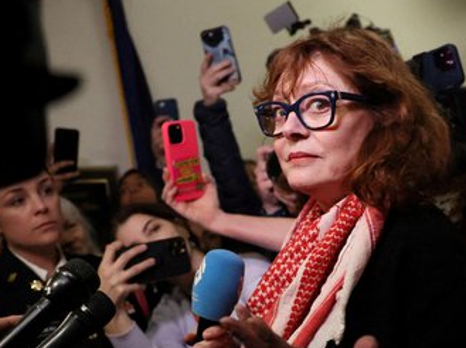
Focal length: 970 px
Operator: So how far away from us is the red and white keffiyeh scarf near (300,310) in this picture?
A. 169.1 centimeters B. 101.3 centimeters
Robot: A. 169.1 centimeters
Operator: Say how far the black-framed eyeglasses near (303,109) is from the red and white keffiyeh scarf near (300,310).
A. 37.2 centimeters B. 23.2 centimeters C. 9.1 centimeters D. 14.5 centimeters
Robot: A. 37.2 centimeters
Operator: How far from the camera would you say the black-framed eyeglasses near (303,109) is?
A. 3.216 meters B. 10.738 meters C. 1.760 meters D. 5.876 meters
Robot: C. 1.760 meters
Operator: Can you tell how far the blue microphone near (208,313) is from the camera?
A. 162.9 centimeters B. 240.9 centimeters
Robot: A. 162.9 centimeters
